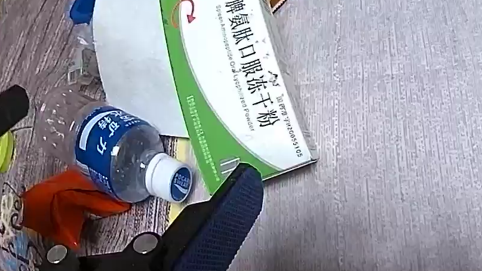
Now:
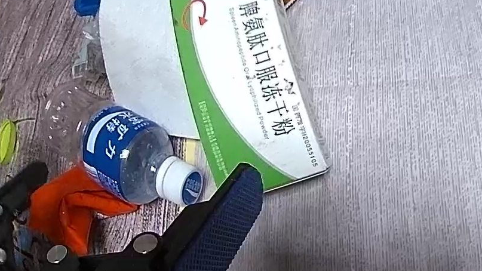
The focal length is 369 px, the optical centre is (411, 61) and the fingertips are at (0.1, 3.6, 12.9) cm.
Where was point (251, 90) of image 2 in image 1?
[237, 84]
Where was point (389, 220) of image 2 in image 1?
[377, 212]
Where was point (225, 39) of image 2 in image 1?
[212, 35]
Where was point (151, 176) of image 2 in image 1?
[140, 172]
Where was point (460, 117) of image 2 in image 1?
[446, 108]
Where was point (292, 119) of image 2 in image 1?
[277, 110]
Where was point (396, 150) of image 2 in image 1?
[383, 142]
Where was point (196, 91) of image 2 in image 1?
[185, 86]
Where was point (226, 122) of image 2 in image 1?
[213, 116]
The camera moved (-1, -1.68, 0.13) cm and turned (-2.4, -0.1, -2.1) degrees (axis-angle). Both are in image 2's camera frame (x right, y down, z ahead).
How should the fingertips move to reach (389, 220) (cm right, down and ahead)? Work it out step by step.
In image 1: (377, 212)
Lens distortion: too large to triangulate
Depth by eye ≈ 21.7 cm
Right of the camera ≈ -1.4 cm
Down from the camera ≈ 10.1 cm
Offset = (right, down, depth) − fingertips = (-1.4, 10.1, 21.7) − (0.1, 3.6, 12.9) = (-1.5, 6.5, 8.8) cm
Between the fingers? no
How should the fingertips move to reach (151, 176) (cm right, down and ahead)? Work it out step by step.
In image 1: (140, 172)
Lens distortion: noticeable, but triangulation still works here
Corrected for the turn = (140, 172) rotated by (2.4, 0.1, 2.1) degrees = (140, 145)
Parallax in y = 145 − 176 = -31 px
Pixels from centre = 145 − 61 = 84 px
Depth = (focal length × move down − pixels from centre × move ahead) ÷ parallax = (369 × (-1.68) − 84 × 0.13) ÷ (-31) = (-619.92 − 10.92) ÷ (-31) = -630.84 ÷ (-31) = 20.3 cm
Right of the camera ≈ -18.4 cm
Down from the camera ≈ 8.2 cm
Offset = (right, down, depth) − fingertips = (-18.4, 8.2, 20.3) − (0.1, 3.6, 12.9) = (-18.5, 4.6, 7.4) cm
Between the fingers? no
